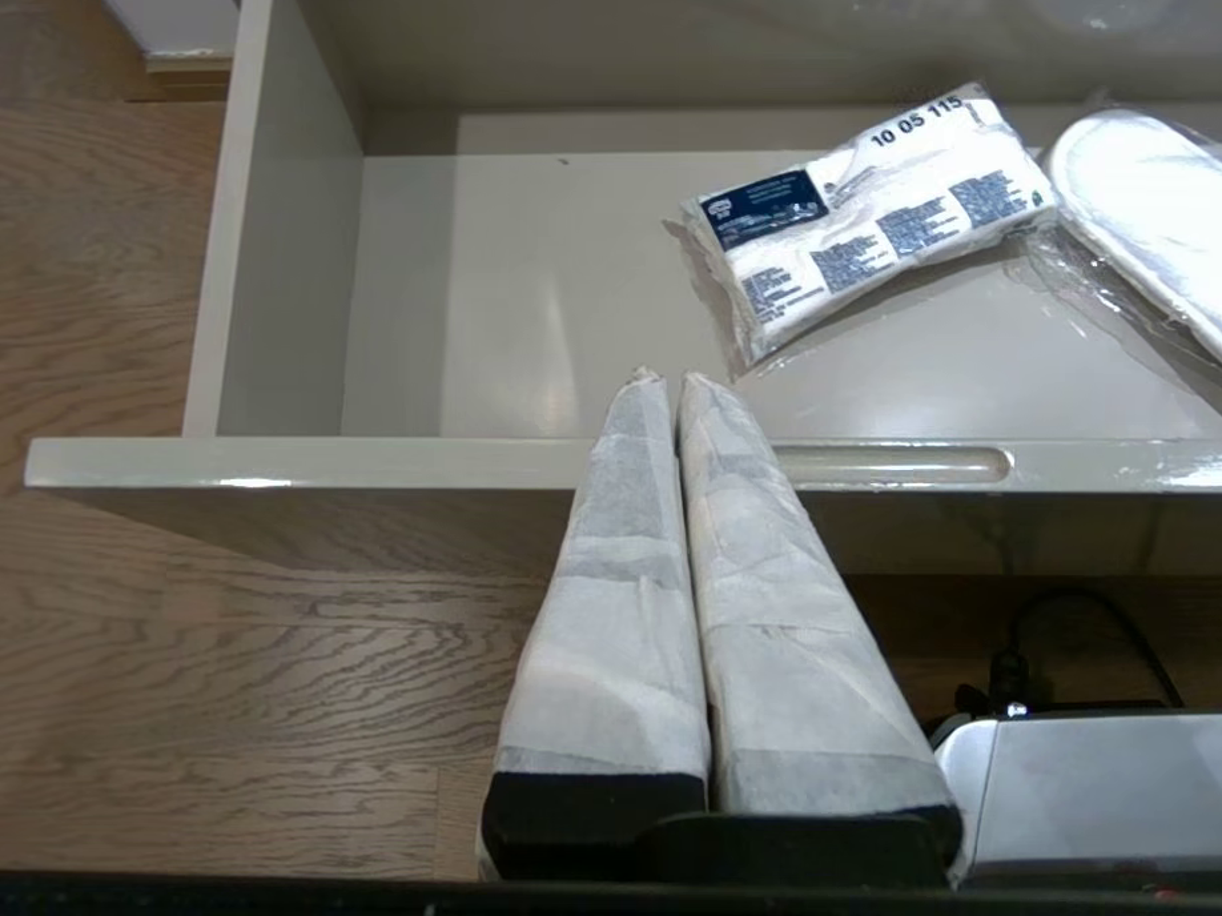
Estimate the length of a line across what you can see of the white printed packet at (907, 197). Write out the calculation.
Real size ≈ 19.3 cm
Edge pixels: (721, 283), (1023, 145)
Size in the image = √((1023 − 721)² + (283 − 145)²) = 332 px
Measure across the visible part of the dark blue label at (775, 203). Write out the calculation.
Real size ≈ 6.8 cm
Edge pixels: (712, 226), (816, 189)
Size in the image = √((816 − 712)² + (226 − 189)²) = 110 px
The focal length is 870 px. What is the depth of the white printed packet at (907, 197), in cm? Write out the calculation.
Depth = focal length × real size / size in the image = 870 × 19.3 / 332 = 50.6 cm
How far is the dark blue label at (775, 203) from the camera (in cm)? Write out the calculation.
Depth = focal length × real size / size in the image = 870 × 6.8 / 110 = 53.8 cm
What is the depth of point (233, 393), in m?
0.385
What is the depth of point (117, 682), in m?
0.885
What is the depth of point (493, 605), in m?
0.888
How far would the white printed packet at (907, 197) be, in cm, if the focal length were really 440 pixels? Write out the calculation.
Depth = focal length × real size / size in the image = 440 × 19.3 / 332 = 25.6 cm
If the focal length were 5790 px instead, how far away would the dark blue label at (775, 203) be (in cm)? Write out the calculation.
Depth = focal length × real size / size in the image = 5790 × 6.8 / 110 = 357.9 cm
